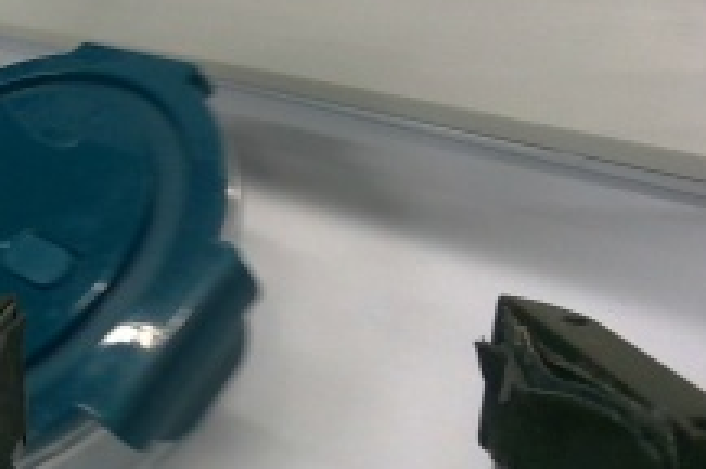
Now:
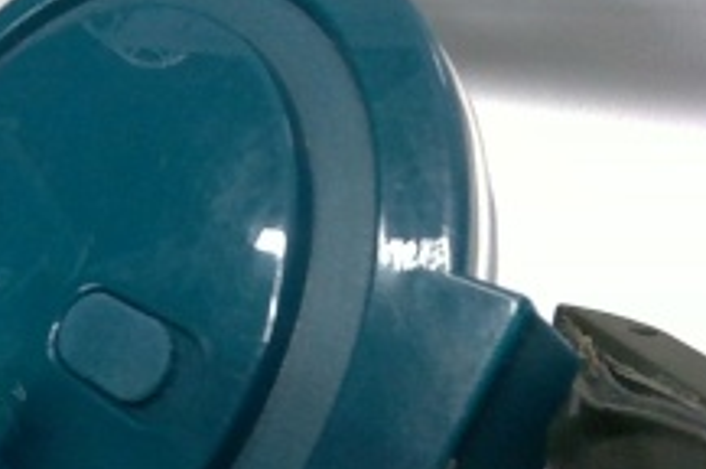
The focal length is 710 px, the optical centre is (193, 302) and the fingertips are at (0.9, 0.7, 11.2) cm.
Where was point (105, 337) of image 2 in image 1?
[32, 255]
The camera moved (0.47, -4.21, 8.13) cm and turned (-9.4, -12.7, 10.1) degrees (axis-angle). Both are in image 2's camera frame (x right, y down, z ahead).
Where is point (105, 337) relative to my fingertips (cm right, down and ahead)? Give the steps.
Match in image 1: (32, 255)
Lens distortion: small
Corrected for the turn = (32, 255) rotated by (9.4, 12.7, -10.1) degrees = (174, 154)
Shift in y = 154 - 337 = -183 px
Pixels from centre = 154 - 302 = -148 px
Depth = (focal length * move down - pixels from centre * move ahead) / shift = (710 * (-4.21) - (-148) * 8.13) / (-183) = (-2989.1 - (-1203.24)) / (-183) = -1785.86 / (-183) = 9.8 cm
Right of the camera = (x - centre x) * depth / focal length = (105 - 193) * 9.8 / 710 = -1.2 cm
Down from the camera = (y - centre y) * depth / focal length = (337 - 302) * 9.8 / 710 = 0.5 cm
Offset = (right, down, depth) - fingertips = (-1.2, 0.5, 9.8) - (0.9, 0.7, 11.2) = (-2.1, -0.2, -1.4) cm
Between the fingers? maybe
